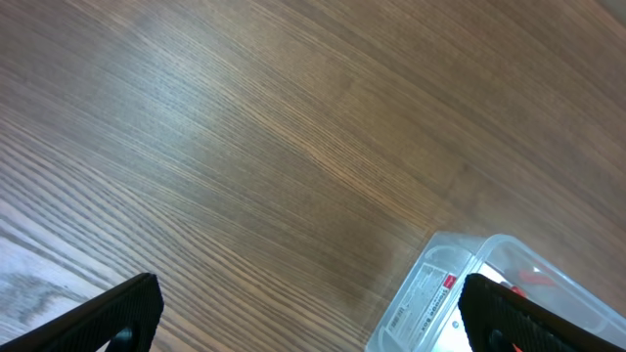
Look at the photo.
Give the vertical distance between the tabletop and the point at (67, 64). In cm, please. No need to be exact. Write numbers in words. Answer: zero centimetres
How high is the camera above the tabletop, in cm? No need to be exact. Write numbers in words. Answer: thirty-three centimetres
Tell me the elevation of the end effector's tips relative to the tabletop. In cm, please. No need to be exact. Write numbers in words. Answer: twenty-four centimetres
